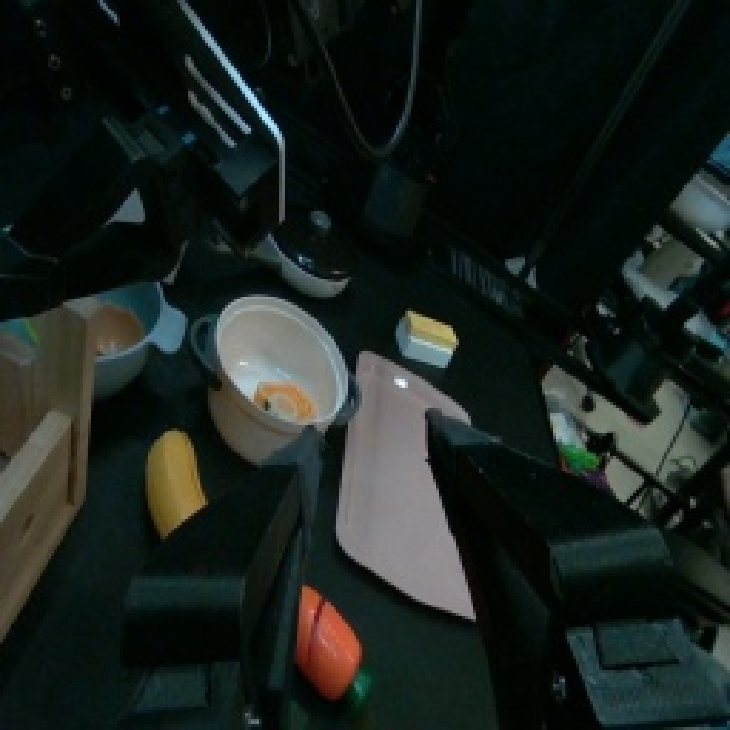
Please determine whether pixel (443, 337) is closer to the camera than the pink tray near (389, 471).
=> No.
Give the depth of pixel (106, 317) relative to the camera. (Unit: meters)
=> 0.326m.
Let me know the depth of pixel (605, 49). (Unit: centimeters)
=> 71.3cm.
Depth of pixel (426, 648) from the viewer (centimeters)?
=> 33.2cm.
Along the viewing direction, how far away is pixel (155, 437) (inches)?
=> 12.8in.
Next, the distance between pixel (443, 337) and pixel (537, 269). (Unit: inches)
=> 17.5in.
